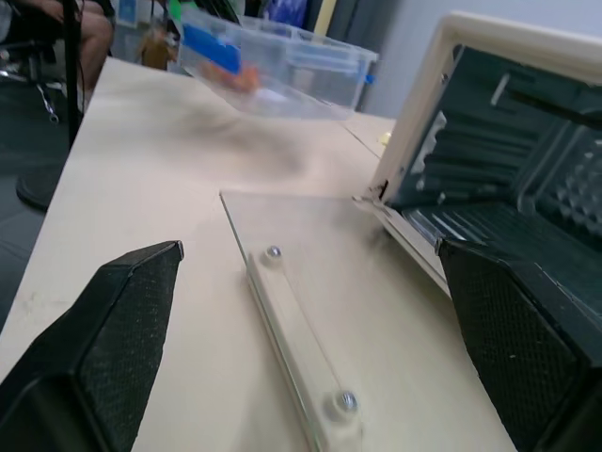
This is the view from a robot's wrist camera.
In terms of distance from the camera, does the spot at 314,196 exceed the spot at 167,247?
Yes
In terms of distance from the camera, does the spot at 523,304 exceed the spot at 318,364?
No
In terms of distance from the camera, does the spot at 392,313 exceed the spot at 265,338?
Yes
